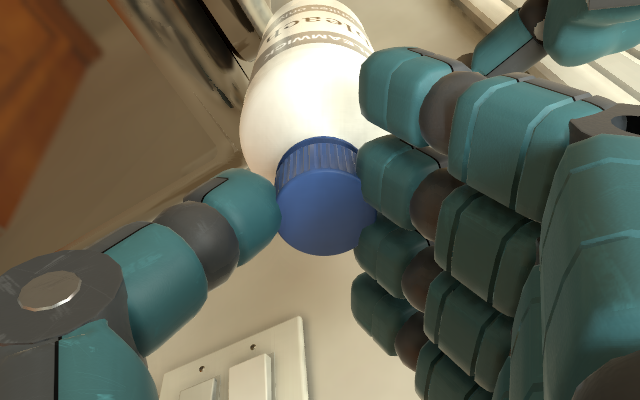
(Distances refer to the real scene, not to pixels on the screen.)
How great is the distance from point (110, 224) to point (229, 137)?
0.437ft

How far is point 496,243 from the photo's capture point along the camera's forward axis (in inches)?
4.58

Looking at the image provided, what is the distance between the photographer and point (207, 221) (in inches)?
5.62

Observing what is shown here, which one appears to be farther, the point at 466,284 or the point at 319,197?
the point at 319,197

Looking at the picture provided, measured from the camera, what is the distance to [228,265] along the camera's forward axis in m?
0.15

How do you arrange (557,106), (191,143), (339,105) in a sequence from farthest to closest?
(191,143), (339,105), (557,106)

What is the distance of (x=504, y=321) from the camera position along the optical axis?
12.8cm

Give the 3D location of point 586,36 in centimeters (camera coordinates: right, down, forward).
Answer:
(14.4, -8.8, 26.6)

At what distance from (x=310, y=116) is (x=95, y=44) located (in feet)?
0.77

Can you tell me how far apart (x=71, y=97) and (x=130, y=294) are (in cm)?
29.7

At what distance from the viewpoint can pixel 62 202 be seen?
411 millimetres

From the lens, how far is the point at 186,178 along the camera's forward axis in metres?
0.42

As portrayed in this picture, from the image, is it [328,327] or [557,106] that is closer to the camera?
[557,106]

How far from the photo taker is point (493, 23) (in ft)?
1.65

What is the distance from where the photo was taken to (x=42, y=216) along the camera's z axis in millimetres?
415

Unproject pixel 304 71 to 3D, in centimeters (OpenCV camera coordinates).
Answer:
(-0.6, -5.1, 19.6)

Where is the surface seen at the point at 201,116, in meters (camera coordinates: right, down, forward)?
(-0.093, -0.065, 0.387)

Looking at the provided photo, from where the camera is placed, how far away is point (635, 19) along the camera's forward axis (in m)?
0.24

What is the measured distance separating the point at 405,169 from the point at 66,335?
9.5cm

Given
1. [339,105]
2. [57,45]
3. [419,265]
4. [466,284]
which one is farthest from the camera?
[57,45]

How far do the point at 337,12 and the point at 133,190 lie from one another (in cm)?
23.6

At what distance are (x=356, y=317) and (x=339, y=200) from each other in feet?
0.17

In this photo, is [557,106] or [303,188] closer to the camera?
[557,106]
